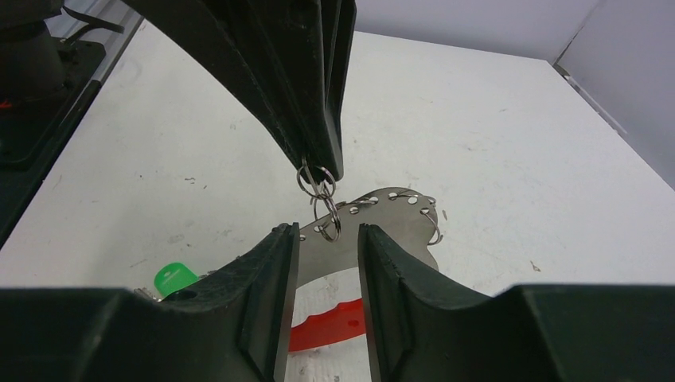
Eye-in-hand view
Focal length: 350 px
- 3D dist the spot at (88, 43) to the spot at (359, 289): 408 millimetres
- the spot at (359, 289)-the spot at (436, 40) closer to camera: the spot at (359, 289)
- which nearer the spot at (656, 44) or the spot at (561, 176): the spot at (561, 176)
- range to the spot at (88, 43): 392 millimetres
